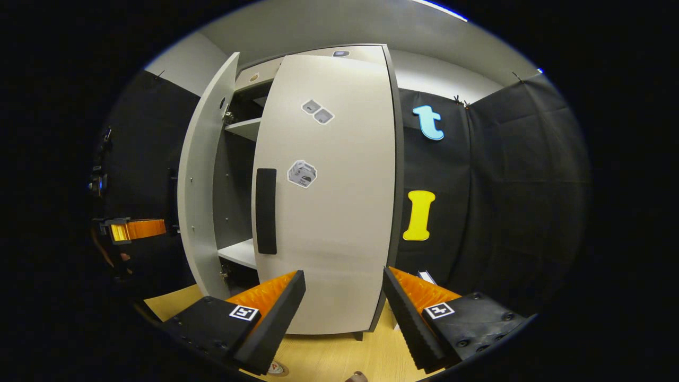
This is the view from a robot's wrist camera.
viewer distance to the point at column 433, row 94:
93 centimeters
nearer the camera, the point at column 209, row 118 or the point at column 237, row 173:
The point at column 209, row 118
proximity winner the point at column 431, row 229 vs the point at column 216, row 225:
The point at column 216, row 225
straight-line distance the point at column 369, row 119 to the point at column 431, row 229:
89 centimeters
viewer distance to the point at column 369, row 119:
29 centimeters
measured depth of the point at column 397, row 156:
29 centimeters
